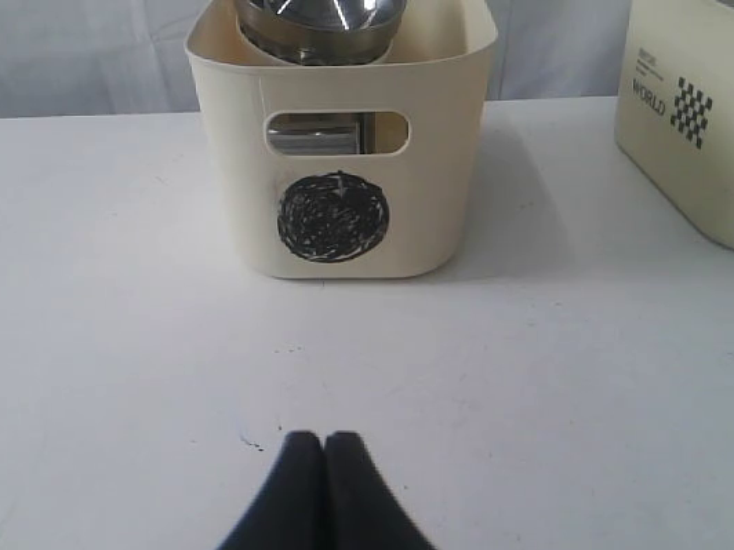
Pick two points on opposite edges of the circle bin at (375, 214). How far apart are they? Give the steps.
Actual size ≈ 15.6 cm
Opposite edges: (209, 139), (478, 139)
Size in the image = 478 - 209 = 269 px
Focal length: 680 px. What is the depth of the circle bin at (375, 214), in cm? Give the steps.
Depth = focal length × actual size / size in the image = 680 × 15.6 / 269 = 39.4 cm
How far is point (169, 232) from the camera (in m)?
0.506
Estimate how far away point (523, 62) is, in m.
0.722
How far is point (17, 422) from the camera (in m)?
0.348
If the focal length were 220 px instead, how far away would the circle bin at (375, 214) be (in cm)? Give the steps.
Depth = focal length × actual size / size in the image = 220 × 15.6 / 269 = 12.8 cm
